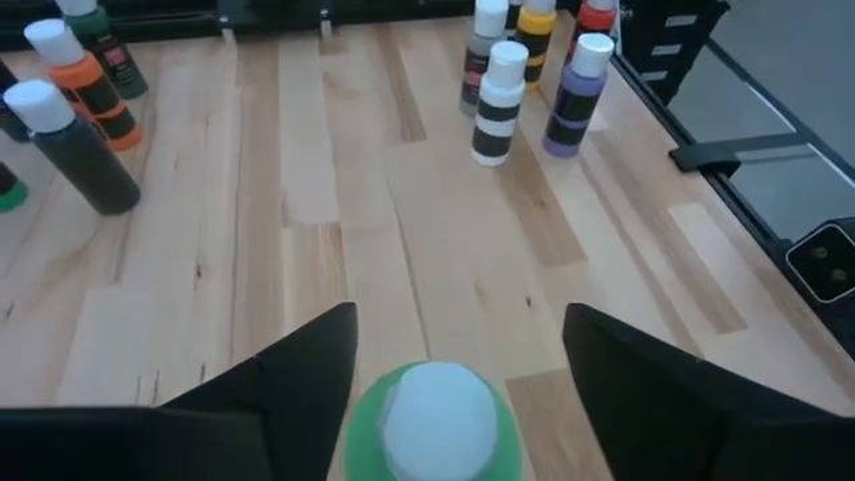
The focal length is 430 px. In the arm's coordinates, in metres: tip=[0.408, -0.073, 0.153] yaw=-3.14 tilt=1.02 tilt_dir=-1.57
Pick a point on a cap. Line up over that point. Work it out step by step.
Cap: at (434, 404)
Going straight down, the gripper lands at: (449, 466)
Gap right in the picture ≈ -0.009 m
Gap up in the picture ≈ -0.020 m (as if seen from straight overhead; perspective puts the point's pixel above the landing spot)
Picture right, in the arm's axes = (cos(yaw), sin(yaw)) = (cos(-3.14), sin(-3.14)) = (-1.000, -0.002)
Picture up, in the arm's axes = (-sin(yaw), cos(yaw)) = (0.002, -1.000)
Move = gap right · picture right + gap up · picture up = -0.009 · (-1.000, -0.002) + (-0.020) · (0.002, -1.000) = (0.009, 0.020) m
Target = tip + move = (0.408, -0.073) + (0.009, 0.020) = (0.417, -0.053) m
Distance to move = √(0.009² + 0.020²) = 0.022 m
Lined up before moving (within 0.02 m)? 0.022 ≥ 0.02, so no
